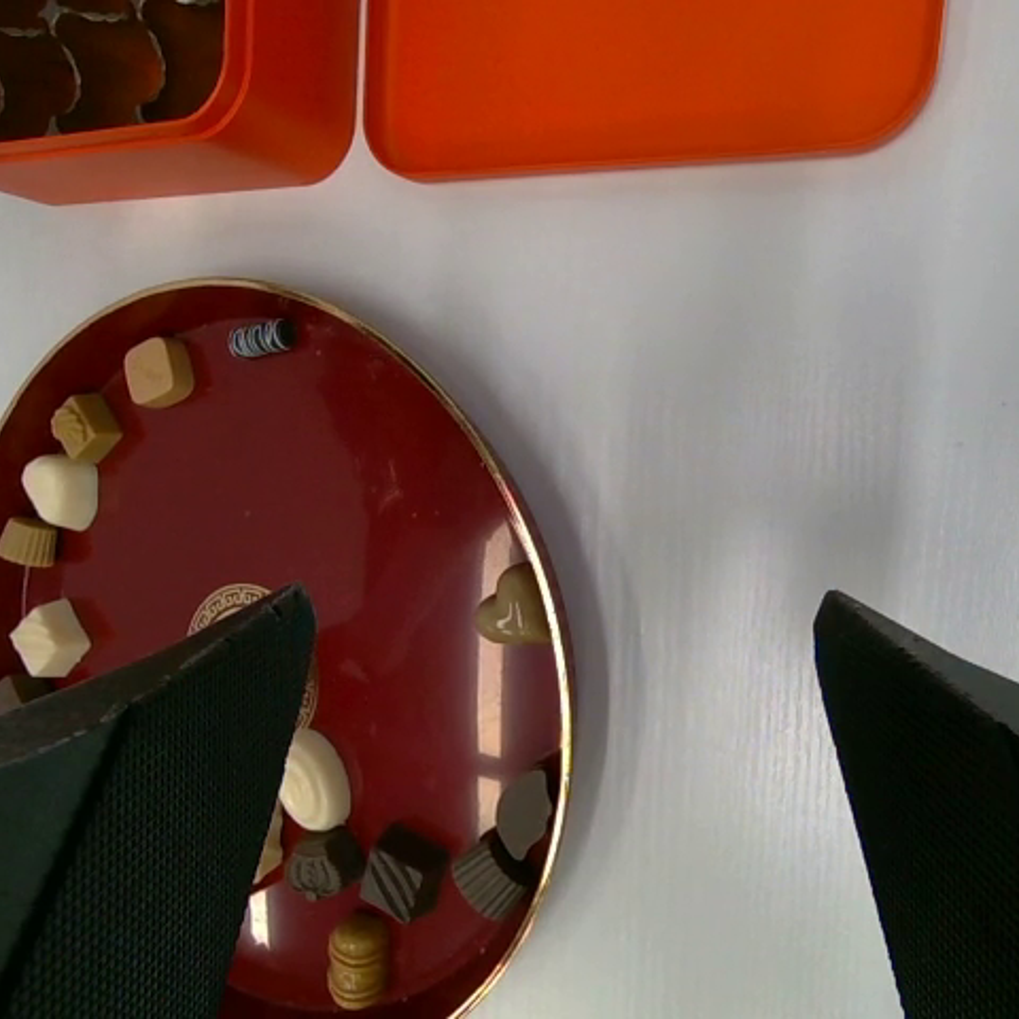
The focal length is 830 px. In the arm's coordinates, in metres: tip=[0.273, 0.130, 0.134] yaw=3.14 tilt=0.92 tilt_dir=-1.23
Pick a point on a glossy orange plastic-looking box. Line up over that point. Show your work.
Glossy orange plastic-looking box: pixel (279, 117)
Going straight down, the gripper lands at: (724, 558)
Error right in the picture ≈ -0.140 m
Error up in the picture ≈ 0.144 m
Picture right, in the arm's axes = (cos(yaw), sin(yaw)) = (cos(3.14), sin(3.14)) = (-1.000, 0.002)
Picture up, in the arm's axes = (-sin(yaw), cos(yaw)) = (-0.002, -1.000)
Move = error right × picture right + error up × picture up = -0.140 × (-1.000, 0.002) + 0.144 × (-0.002, -1.000) = (0.140, -0.144) m
New position = tip + move = (0.273, 0.130) + (0.140, -0.144) = (0.413, -0.014) m
Length of the move = √(0.140² + (-0.144)²) = 0.201 m
Lined up before moving (within 0.02 m)? 0.201 ≥ 0.02, so no
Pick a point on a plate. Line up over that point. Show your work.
Plate: pixel (321, 465)
Going straight down, the gripper lands at: (724, 558)
Error right in the picture ≈ -0.152 m
Error up in the picture ≈ 0.029 m
Picture right, in the arm's axes = (cos(yaw), sin(yaw)) = (cos(3.14), sin(3.14)) = (-1.000, 0.002)
Picture up, in the arm's axes = (-sin(yaw), cos(yaw)) = (-0.002, -1.000)
Move = error right × picture right + error up × picture up = -0.152 × (-1.000, 0.002) + 0.029 × (-0.002, -1.000) = (0.152, -0.029) m
New position = tip + move = (0.273, 0.130) + (0.152, -0.029) = (0.425, 0.101) m
Length of the move = √(0.152² + (-0.029)²) = 0.155 m
Lined up before moving (within 0.02 m)? 0.155 ≥ 0.02, so no
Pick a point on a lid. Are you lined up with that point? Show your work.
Lid: pixel (480, 85)
Going straight down, the gripper lands at: (724, 558)
Error right in the picture ≈ -0.082 m
Error up in the picture ≈ 0.157 m
Picture right, in the arm's axes = (cos(yaw), sin(yaw)) = (cos(3.14), sin(3.14)) = (-1.000, 0.002)
Picture up, in the arm's axes = (-sin(yaw), cos(yaw)) = (-0.002, -1.000)
Move = error right × picture right + error up × picture up = -0.082 × (-1.000, 0.002) + 0.157 × (-0.002, -1.000) = (0.082, -0.157) m
New position = tip + move = (0.273, 0.130) + (0.082, -0.157) = (0.355, -0.027) m
Length of the move = √(0.082² + (-0.157)²) = 0.177 m
Lined up (within 0.02 m)? 0.177 ≥ 0.02, so no
